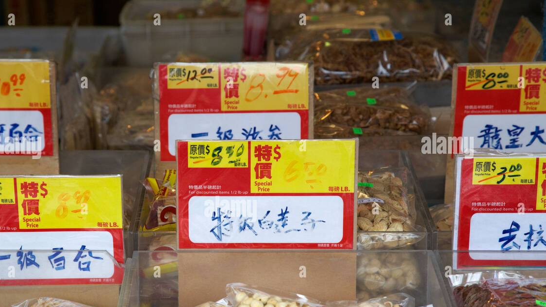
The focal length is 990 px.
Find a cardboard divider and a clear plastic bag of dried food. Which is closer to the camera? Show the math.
Cardboard divider: at (266, 274), depth ~ 100.8 cm
Clear plastic bag of dried food: at (371, 56), depth ~ 159.7 cm
Compare the depths: 100.8 < 159.7
Closer to the camera: cardboard divider
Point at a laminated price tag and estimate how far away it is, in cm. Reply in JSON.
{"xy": [34, 230], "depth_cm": 101.3}
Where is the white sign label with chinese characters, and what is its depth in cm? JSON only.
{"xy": [32, 259], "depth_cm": 101.4}
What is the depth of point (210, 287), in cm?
101.5
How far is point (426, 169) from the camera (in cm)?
129.7
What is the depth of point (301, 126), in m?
1.22
